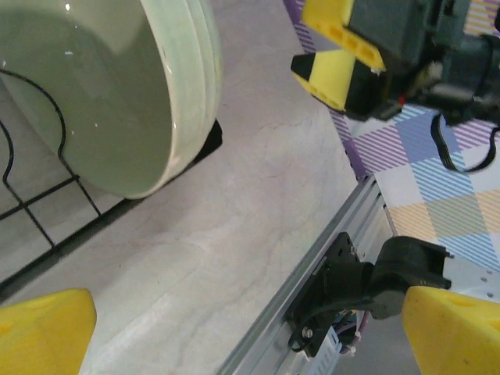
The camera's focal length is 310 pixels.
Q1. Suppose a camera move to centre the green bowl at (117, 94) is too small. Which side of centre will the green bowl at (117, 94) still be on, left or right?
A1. Left

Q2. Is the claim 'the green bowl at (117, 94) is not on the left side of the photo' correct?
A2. No

